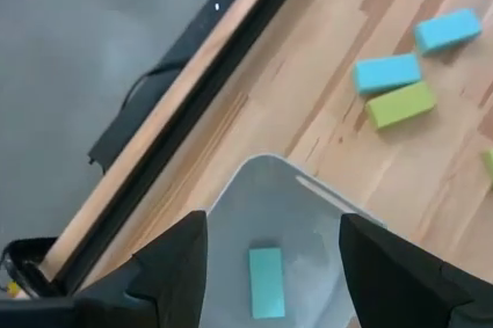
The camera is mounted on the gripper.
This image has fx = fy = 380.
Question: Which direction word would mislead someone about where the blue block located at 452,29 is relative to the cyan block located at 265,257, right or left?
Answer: left

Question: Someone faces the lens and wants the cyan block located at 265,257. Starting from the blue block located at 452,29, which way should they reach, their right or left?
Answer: right

